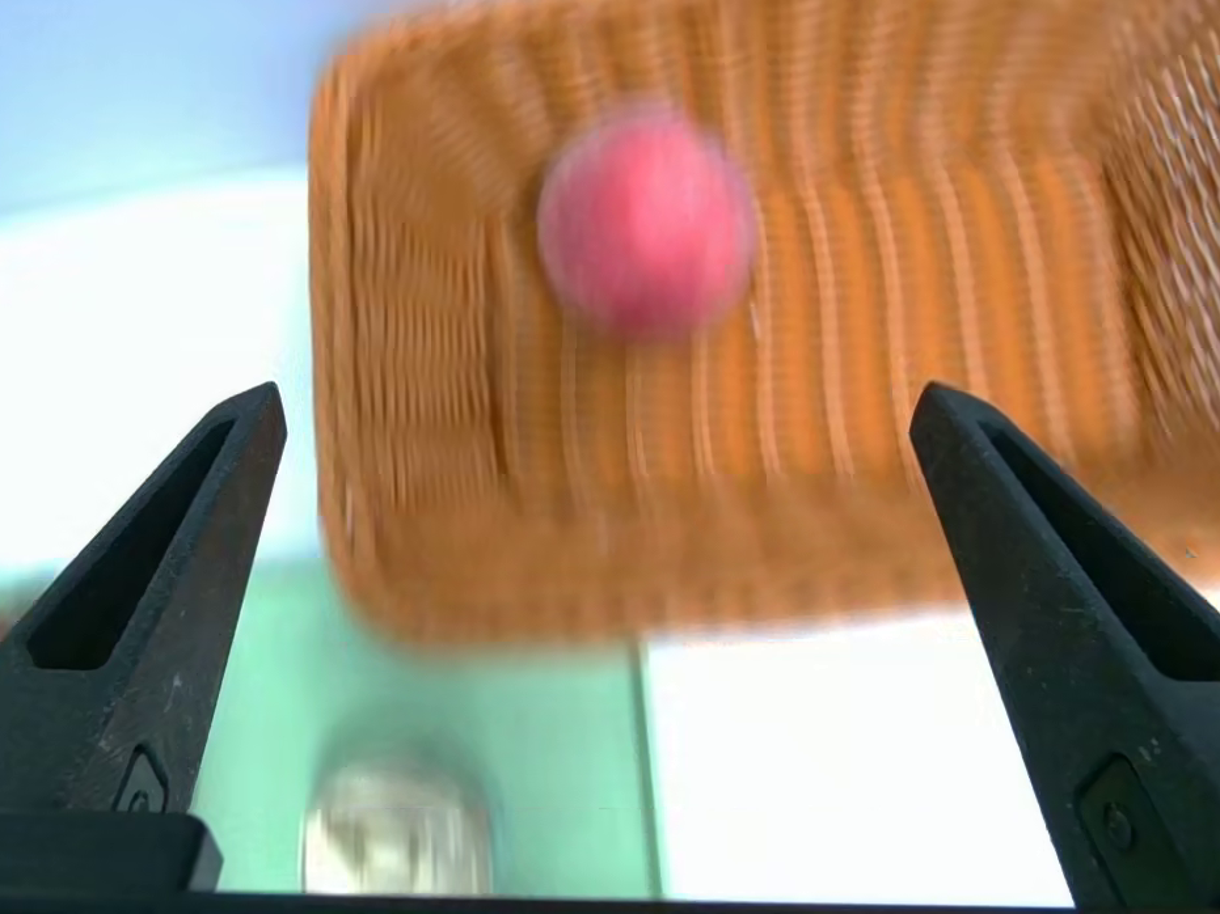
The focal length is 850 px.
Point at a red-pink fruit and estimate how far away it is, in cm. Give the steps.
Pixel: (648, 225)
Opposite edges: (579, 137), (713, 323)
Size in pixels = sqrt((713 - 579)**2 + (323 - 137)**2) = 229 px
True size ~ 7.2 cm
Distance = focal length * true size / size in pixels = 850 * 7.2 / 229 = 26.7 cm
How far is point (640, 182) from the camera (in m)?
0.242
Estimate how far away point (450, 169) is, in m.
0.311
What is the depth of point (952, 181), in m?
0.302
